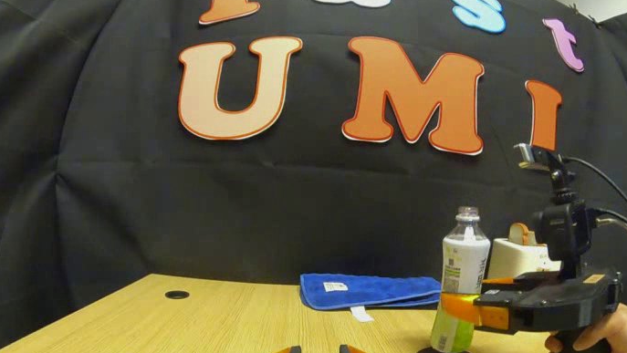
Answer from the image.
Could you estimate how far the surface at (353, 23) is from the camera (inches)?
about 24.4 inches
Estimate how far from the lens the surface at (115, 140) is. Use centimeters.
about 59.7 centimeters
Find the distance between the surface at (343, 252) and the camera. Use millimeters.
about 636 millimeters
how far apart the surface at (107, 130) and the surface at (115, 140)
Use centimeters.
about 4.2 centimeters
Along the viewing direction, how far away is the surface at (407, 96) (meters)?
about 0.617 meters
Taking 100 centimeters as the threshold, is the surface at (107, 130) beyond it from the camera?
no
